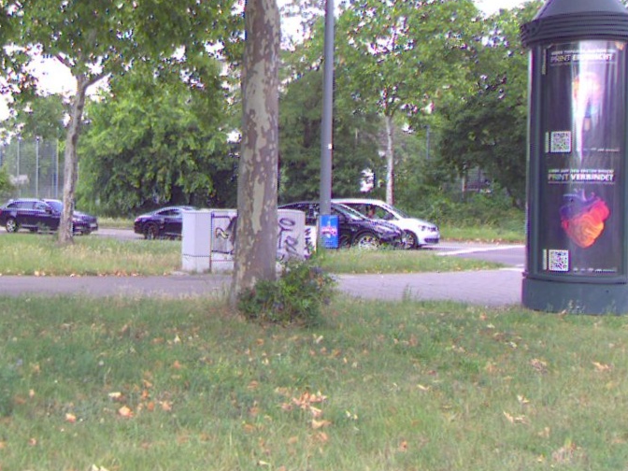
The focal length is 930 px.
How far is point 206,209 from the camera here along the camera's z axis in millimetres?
20869

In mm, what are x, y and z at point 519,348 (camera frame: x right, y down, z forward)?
(1798, 987, 9372)

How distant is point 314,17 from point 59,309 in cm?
4481

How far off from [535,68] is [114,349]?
32.6 feet

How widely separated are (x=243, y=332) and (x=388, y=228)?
66.6ft

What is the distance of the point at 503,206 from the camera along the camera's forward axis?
54.1 metres

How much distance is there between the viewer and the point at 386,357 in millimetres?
8295

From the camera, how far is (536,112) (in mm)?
15717

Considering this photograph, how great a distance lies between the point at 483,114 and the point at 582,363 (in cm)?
4897

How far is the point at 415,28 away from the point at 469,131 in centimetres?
1264

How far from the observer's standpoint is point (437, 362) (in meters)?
8.58

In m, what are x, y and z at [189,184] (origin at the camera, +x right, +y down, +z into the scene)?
(-7.05, -2.77, 53.05)

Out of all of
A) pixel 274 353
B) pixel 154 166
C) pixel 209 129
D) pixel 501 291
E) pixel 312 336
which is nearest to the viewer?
pixel 274 353

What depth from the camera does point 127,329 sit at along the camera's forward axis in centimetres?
911

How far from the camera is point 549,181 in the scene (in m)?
15.6

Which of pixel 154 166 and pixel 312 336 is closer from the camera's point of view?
pixel 312 336

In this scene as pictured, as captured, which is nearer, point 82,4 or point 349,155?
point 82,4

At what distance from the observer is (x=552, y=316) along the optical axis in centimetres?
1295

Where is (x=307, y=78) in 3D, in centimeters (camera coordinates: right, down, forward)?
(-44, -829, 5205)

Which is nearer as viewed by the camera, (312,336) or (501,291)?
(312,336)

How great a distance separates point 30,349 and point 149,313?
2.66m

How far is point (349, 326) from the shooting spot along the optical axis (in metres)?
10.1

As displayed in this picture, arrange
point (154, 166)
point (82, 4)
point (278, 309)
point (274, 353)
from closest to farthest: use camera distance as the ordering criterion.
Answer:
1. point (274, 353)
2. point (278, 309)
3. point (82, 4)
4. point (154, 166)
